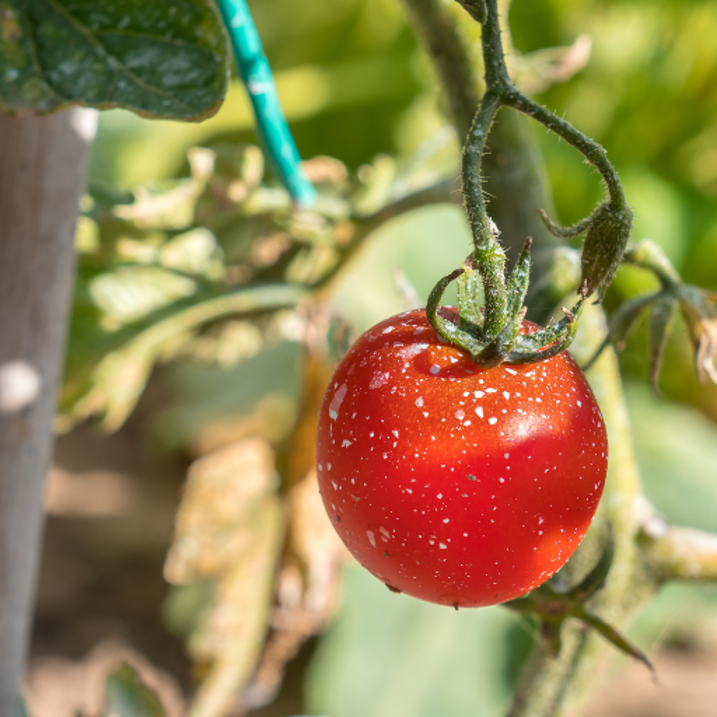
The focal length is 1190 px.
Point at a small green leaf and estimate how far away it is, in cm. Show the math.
Position in the image: (658, 335)
Edge pixels: (656, 397), (664, 296)
Size in pixels = sqrt((664 - 656)^2 + (397 - 296)^2) = 101 px
Real size ≈ 1.4 cm
Depth = focal length * real size / size in pixels = 1190 * 1.4 / 101 = 16.5 cm
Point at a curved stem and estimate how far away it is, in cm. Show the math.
Position in the image: (570, 139)
Edge pixels: (510, 87), (625, 202)
Size in pixels = sqrt((625 - 510)^2 + (202 - 87)^2) = 163 px
Real size ≈ 1.8 cm
Depth = focal length * real size / size in pixels = 1190 * 1.8 / 163 = 13.1 cm
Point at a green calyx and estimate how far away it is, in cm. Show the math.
Position in the image: (507, 324)
Edge pixels: (429, 298), (572, 340)
Size in pixels = sqrt((572 - 429)^2 + (340 - 298)^2) = 149 px
Real size ≈ 1.7 cm
Depth = focal length * real size / size in pixels = 1190 * 1.7 / 149 = 13.6 cm
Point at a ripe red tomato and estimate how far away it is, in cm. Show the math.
Position in the image: (457, 465)
Edge pixels: (325, 395), (583, 532)
Size in pixels = sqrt((583 - 325)^2 + (532 - 395)^2) = 292 px
Real size ≈ 3.4 cm
Depth = focal length * real size / size in pixels = 1190 * 3.4 / 292 = 13.9 cm
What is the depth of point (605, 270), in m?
0.139
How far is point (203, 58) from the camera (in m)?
0.150
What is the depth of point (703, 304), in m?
0.166
